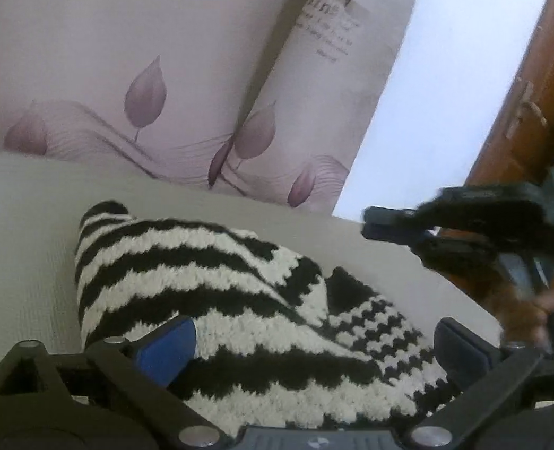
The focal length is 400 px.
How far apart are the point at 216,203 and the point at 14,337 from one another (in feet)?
1.238

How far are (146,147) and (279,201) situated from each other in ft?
0.795

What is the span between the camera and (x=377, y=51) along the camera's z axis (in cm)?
57.5

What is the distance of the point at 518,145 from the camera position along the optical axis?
0.969 m

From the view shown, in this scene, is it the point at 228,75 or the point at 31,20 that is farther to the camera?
the point at 228,75

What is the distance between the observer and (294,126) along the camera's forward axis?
0.557 m

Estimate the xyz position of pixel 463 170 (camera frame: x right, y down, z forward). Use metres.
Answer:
(0.461, -0.136, 0.894)

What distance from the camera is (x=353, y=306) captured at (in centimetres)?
33.6

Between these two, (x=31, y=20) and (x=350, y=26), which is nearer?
(x=31, y=20)

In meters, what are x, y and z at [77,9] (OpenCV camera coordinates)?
(-0.226, -0.232, 0.343)

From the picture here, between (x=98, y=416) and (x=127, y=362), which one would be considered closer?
(x=98, y=416)

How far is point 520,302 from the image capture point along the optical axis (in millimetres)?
251

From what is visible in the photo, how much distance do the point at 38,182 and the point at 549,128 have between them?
1.329 m

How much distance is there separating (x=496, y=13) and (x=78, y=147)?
0.852 meters

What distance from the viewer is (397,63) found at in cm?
63.0

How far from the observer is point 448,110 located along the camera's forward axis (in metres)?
0.755

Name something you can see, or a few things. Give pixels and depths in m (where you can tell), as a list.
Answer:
- curtain (111, 32): 0.387 m
- folded black-and-cream knitted sweater (238, 298)

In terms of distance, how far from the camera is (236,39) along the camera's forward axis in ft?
1.568
